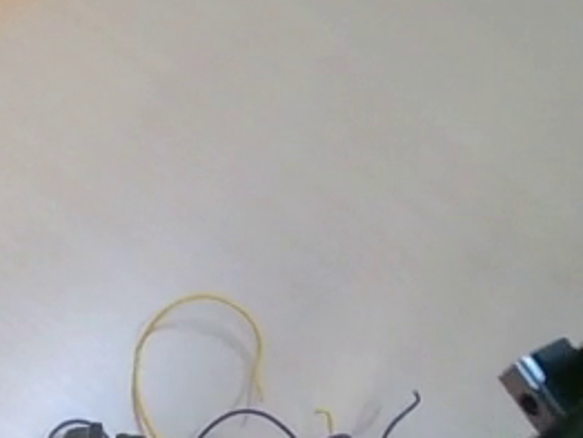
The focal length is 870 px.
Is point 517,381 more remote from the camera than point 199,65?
no
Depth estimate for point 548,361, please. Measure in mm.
214 mm
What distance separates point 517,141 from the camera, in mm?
578 mm
